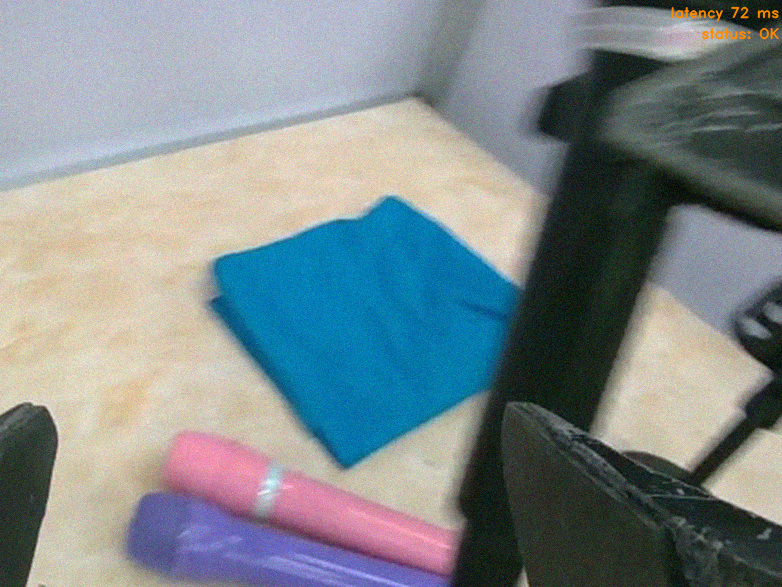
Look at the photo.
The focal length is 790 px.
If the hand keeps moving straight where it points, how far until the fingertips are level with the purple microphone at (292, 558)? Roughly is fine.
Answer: 0.10 m.
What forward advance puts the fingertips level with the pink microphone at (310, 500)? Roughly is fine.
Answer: 0.14 m.
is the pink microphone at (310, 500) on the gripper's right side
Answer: Yep.
